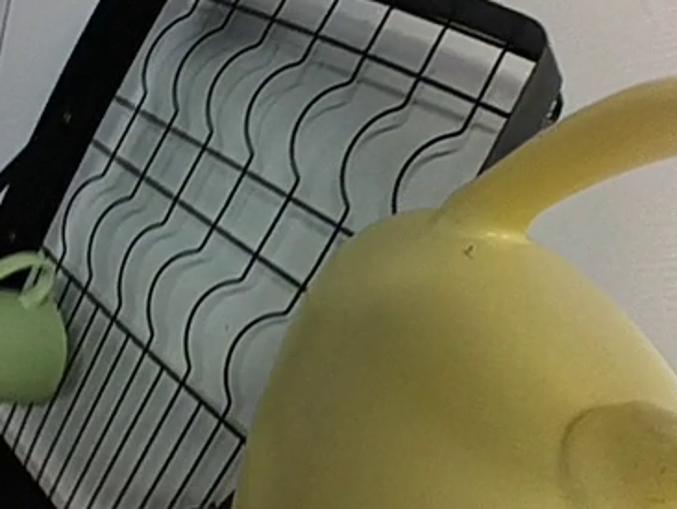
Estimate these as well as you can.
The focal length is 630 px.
Along the camera's viewing axis, the spot at pixel (143, 376) is thirty-eight centimetres out.
Looking at the spot at pixel (82, 348) and the spot at pixel (39, 15), the camera sits closer to the spot at pixel (82, 348).
By my estimate, the spot at pixel (420, 76) is thirty-two centimetres from the camera.
